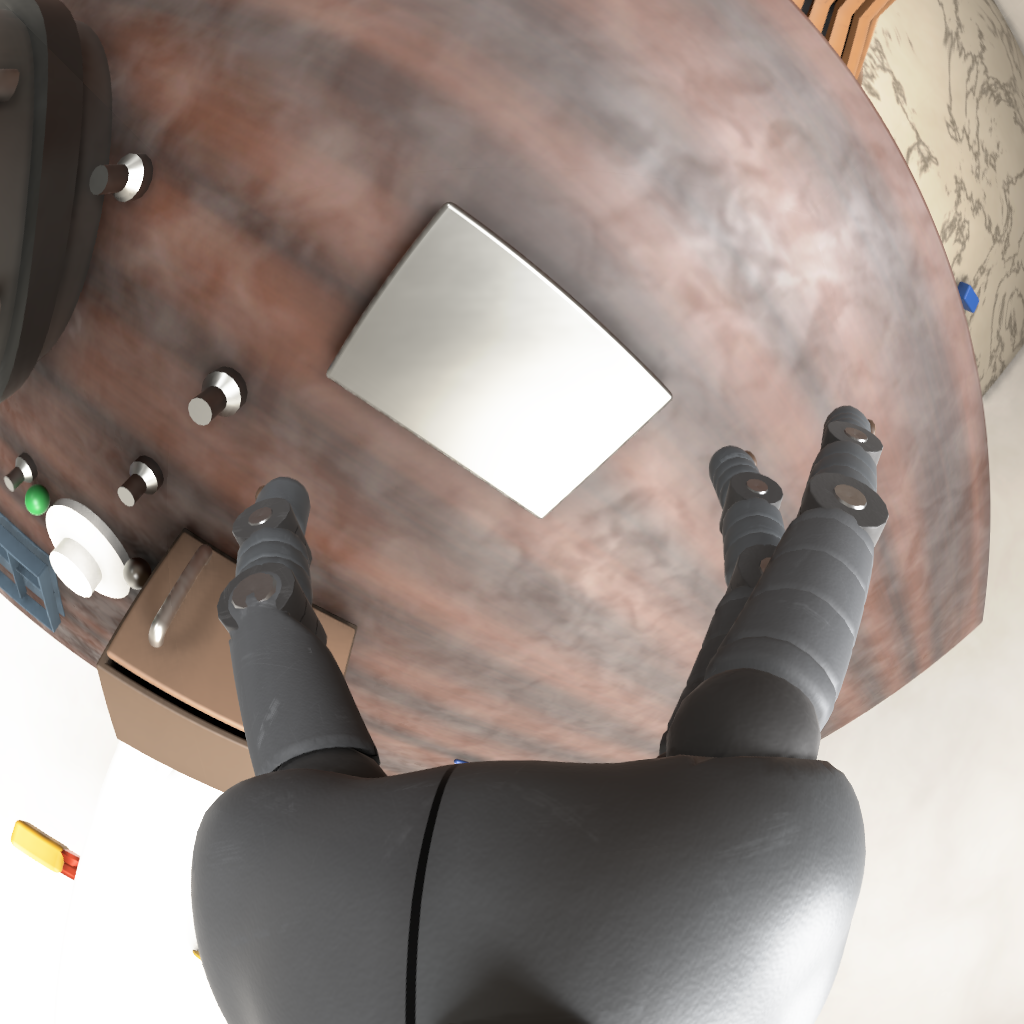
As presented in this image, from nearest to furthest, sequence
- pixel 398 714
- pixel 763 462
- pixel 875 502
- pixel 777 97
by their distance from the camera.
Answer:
pixel 875 502, pixel 777 97, pixel 763 462, pixel 398 714

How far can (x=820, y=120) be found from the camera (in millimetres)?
117

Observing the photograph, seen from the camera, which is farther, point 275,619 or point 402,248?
point 402,248

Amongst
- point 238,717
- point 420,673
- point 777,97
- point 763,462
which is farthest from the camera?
point 420,673

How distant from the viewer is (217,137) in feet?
0.401

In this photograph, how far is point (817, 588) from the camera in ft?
0.160

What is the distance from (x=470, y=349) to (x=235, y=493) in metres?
0.186

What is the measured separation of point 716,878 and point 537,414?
7.80 inches

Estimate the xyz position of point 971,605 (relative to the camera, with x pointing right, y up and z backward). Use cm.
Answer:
(68.8, -14.0, -38.7)

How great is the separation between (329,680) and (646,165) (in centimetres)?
22.2

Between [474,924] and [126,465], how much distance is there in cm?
35.4

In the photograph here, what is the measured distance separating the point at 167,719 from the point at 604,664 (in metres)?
0.345

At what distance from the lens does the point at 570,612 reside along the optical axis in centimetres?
32.2

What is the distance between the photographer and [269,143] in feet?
0.429

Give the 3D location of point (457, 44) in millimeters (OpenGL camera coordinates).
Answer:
(-23, 201, -110)

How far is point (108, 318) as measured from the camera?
0.168 m

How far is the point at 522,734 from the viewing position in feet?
1.496

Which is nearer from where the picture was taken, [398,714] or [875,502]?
[875,502]

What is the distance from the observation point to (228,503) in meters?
0.254

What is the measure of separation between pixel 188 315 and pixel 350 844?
0.852ft

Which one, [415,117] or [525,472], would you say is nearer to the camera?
[415,117]

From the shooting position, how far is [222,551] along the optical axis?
0.280 m

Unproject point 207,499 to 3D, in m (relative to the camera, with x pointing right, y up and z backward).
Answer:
(-0.209, 0.009, -0.252)
